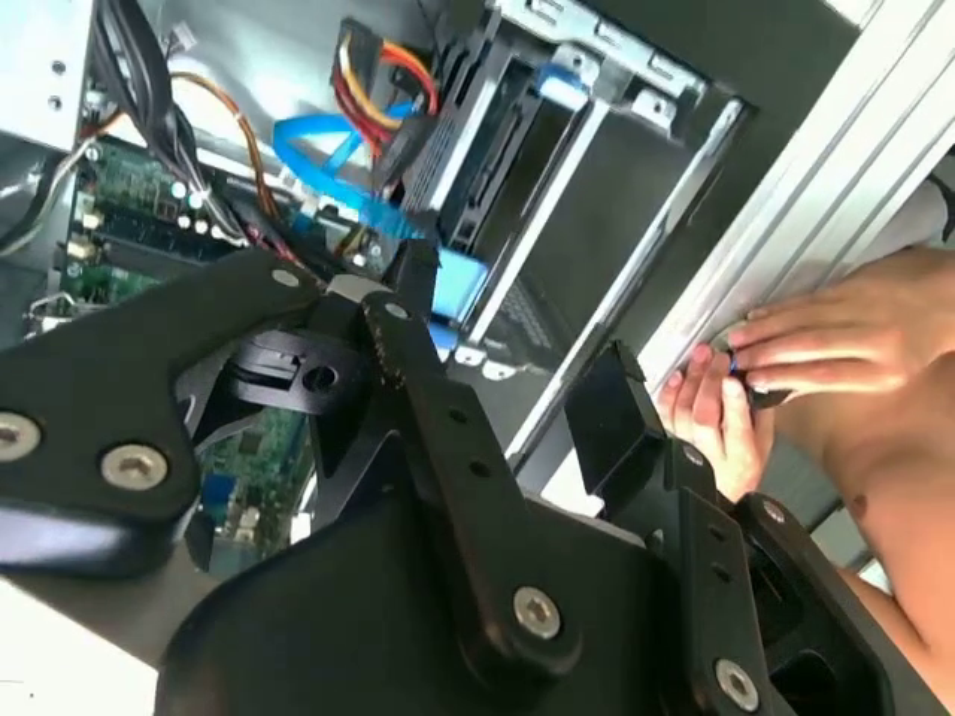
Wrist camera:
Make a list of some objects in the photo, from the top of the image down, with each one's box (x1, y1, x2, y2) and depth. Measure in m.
- black cable bundle: [93, 0, 245, 239], 0.199 m
- blue flat cable: [273, 103, 422, 239], 0.188 m
- green circuit board: [85, 142, 184, 221], 0.317 m
- black cable bundle: [0, 155, 60, 257], 0.314 m
- green circuit board: [60, 260, 158, 304], 0.343 m
- green circuit board: [200, 409, 313, 558], 0.451 m

